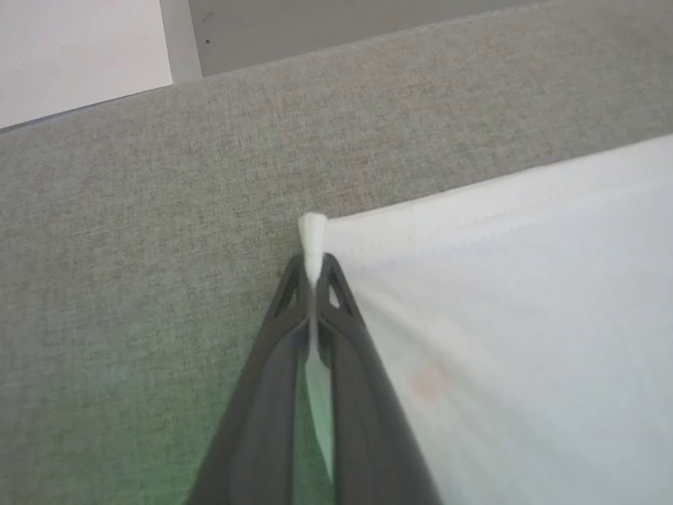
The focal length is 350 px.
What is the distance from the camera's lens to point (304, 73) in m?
0.129

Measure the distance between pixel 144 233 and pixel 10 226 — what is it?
0.157ft

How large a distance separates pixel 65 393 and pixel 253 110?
11.0 centimetres

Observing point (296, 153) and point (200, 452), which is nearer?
point (200, 452)

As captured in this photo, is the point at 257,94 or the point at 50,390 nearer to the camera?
the point at 50,390

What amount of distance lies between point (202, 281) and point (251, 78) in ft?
0.262

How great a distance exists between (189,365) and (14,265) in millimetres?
68

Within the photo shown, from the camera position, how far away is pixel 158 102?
120 mm

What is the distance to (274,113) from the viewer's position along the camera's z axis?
122 millimetres

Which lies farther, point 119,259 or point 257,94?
point 257,94

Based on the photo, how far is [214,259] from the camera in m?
0.103

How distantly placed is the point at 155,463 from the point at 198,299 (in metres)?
0.046

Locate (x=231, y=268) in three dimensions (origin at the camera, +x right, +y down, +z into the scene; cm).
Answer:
(-3.2, 0.5, 10.3)

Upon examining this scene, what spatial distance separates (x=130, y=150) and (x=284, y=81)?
0.062 metres

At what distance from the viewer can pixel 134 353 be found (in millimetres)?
95

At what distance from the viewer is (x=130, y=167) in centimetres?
11.0

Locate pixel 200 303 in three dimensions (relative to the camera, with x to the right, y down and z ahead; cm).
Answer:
(-4.0, 1.5, 9.9)

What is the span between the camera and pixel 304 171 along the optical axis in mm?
117

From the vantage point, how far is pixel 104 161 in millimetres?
110

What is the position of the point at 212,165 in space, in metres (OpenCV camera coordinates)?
(-0.043, -0.030, 0.114)

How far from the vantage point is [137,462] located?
0.295ft
